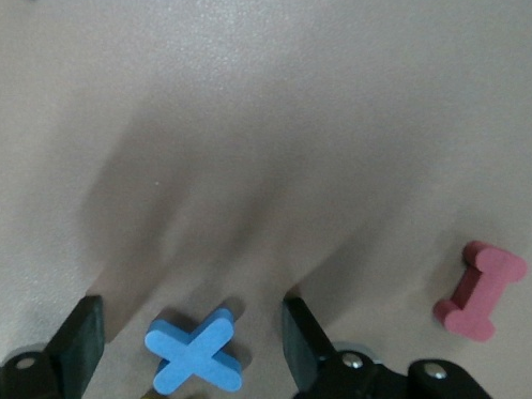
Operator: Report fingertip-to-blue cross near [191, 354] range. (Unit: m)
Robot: 0.022
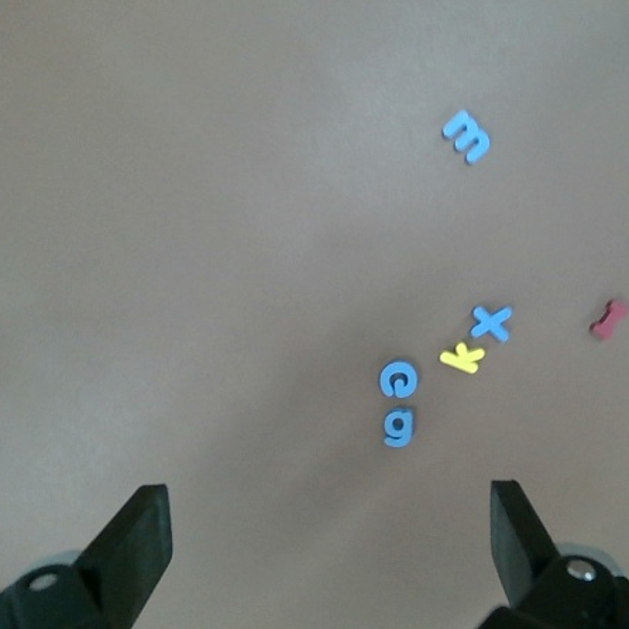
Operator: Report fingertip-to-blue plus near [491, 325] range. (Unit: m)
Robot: 0.316
